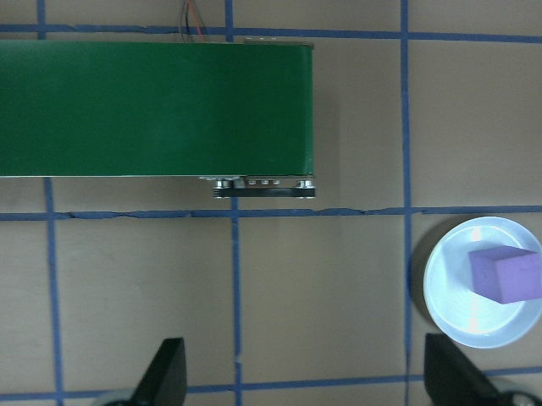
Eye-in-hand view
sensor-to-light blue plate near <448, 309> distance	55.6cm
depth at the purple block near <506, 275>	50.0cm
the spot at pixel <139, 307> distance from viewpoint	52.8cm
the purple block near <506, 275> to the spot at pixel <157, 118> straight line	47.3cm
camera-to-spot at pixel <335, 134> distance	53.4cm
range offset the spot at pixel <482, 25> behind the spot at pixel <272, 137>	8.7cm
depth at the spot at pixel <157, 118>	44.5cm
